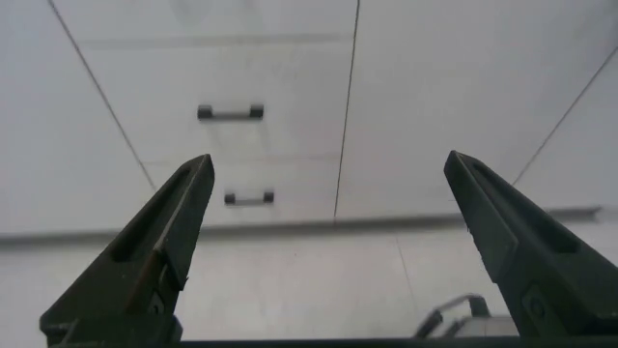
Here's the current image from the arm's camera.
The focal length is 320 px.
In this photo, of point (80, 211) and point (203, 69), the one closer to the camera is point (203, 69).
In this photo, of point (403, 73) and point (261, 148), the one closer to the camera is point (403, 73).
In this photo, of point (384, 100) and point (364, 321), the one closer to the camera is point (384, 100).
